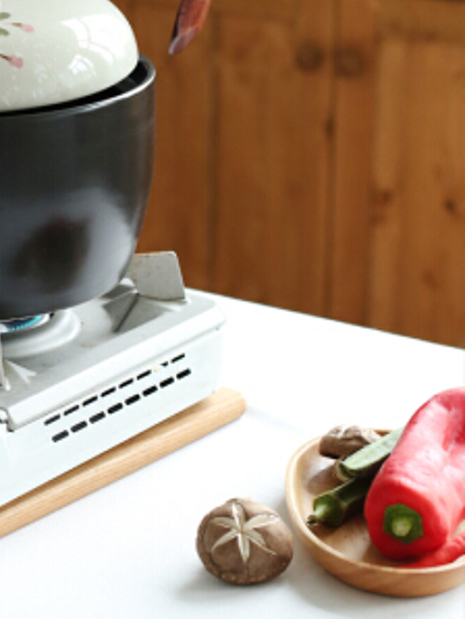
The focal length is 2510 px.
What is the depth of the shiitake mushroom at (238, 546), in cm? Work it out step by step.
Endpoints: (196, 541), (293, 541)
True size ~ 5.3 cm
Apparent size = 293 - 196 = 97 px
Depth = focal length * true size / apparent size = 2510 * 5.3 / 97 = 137.1 cm
